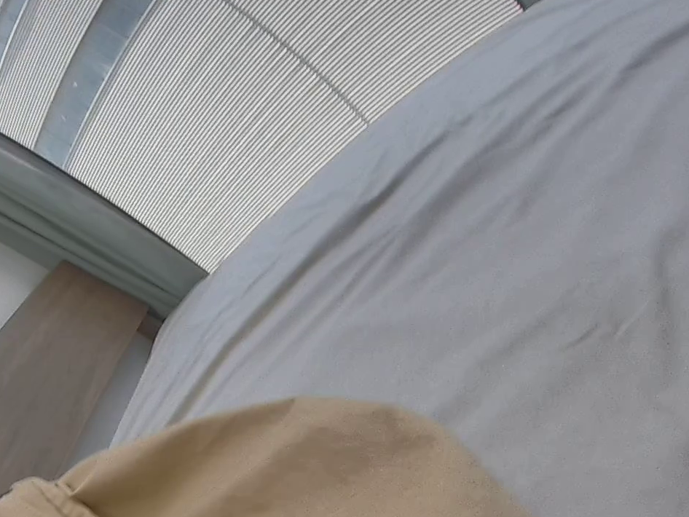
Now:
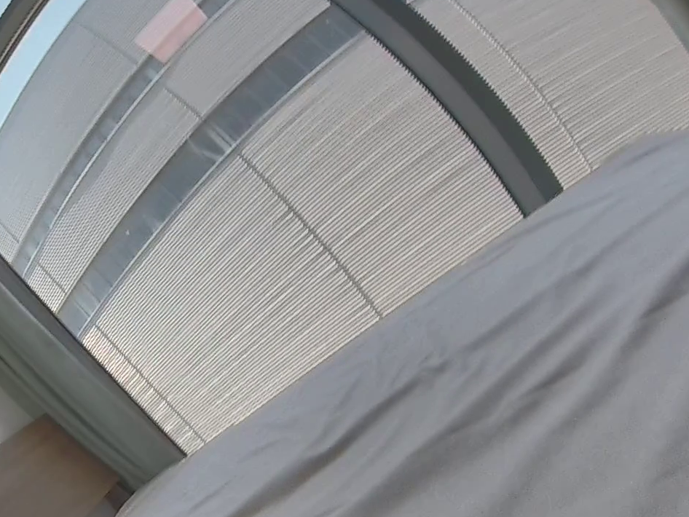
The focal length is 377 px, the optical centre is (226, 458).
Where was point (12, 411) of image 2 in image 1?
[29, 266]
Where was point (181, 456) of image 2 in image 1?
[203, 276]
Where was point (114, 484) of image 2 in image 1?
[145, 314]
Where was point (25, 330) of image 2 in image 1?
[26, 180]
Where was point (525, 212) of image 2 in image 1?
[523, 5]
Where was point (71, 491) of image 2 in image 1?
[106, 325]
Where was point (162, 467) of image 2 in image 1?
[187, 289]
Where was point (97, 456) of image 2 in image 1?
[123, 288]
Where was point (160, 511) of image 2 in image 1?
[209, 308]
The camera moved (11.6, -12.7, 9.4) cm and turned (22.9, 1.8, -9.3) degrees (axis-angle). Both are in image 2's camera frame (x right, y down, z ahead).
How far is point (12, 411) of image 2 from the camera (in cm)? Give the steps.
Match in image 1: (29, 266)
Lens distortion: too large to triangulate
Depth by eye ≈ 135.7 cm
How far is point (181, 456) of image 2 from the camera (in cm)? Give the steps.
Match in image 1: (203, 276)
Lens distortion: too large to triangulate
Depth by eye ≈ 136.1 cm
